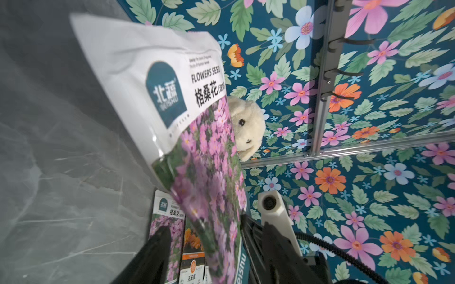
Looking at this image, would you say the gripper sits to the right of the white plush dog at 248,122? No.
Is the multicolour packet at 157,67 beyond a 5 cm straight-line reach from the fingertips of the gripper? Yes.
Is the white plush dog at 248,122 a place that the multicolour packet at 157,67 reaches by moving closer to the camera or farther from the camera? Farther.
